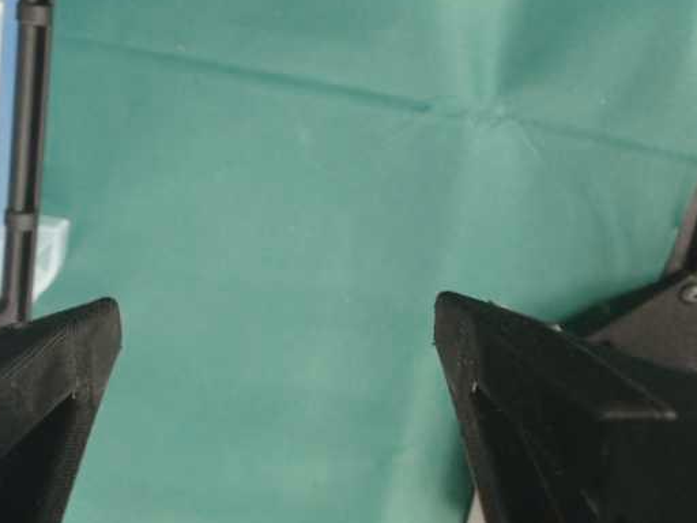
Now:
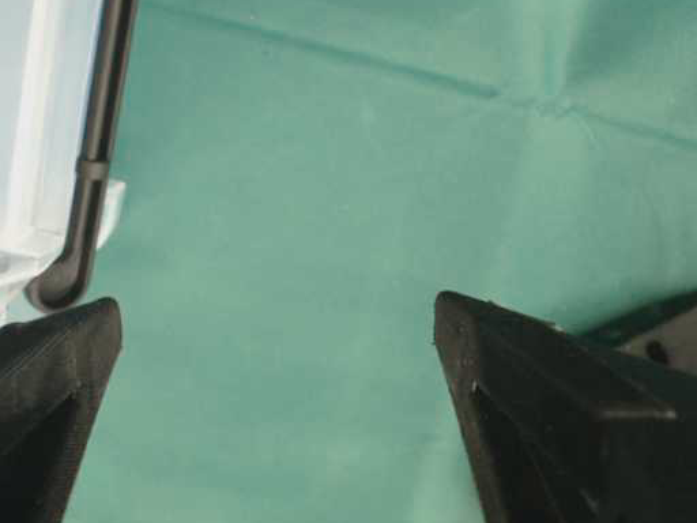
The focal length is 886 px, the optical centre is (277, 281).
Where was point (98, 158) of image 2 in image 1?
[25, 210]
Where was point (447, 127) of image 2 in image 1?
[384, 143]
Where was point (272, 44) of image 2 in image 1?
[204, 73]
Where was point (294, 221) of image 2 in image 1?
[241, 246]
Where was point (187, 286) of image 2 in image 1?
[140, 317]
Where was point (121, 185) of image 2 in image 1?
[64, 223]
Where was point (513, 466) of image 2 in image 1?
on the gripper
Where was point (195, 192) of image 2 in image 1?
[140, 224]
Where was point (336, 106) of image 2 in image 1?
[273, 130]
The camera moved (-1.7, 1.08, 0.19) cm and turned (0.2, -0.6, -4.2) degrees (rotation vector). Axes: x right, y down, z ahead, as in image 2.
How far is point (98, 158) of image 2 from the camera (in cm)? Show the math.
Match in image 1: (25, 210)
Lens distortion: small
Corrected for the turn = (25, 210) rotated by (-0.2, 0.6, 4.2) degrees = (41, 195)
Disparity in x = 41 - 98 = -57 px
Pixels from centre = 41 - 277 = -236 px
Depth = (focal length * move right - pixels from centre * move ahead) / disparity = (886 * (-1.7) - (-236) * 0.19) / (-57) = (-1506.2 - (-44.84)) / (-57) = -1461.36 / (-57) = 25.6 cm
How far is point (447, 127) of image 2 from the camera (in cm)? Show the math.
Match in image 1: (384, 143)
Lens distortion: small
Corrected for the turn = (384, 143) rotated by (-0.2, 0.6, 4.2) degrees = (403, 155)
Disparity in x = 403 - 447 = -44 px
Pixels from centre = 403 - 277 = 126 px
Depth = (focal length * move right - pixels from centre * move ahead) / disparity = (886 * (-1.7) - 126 * 0.19) / (-44) = (-1506.2 - 23.94) / (-44) = -1530.14 / (-44) = 34.8 cm
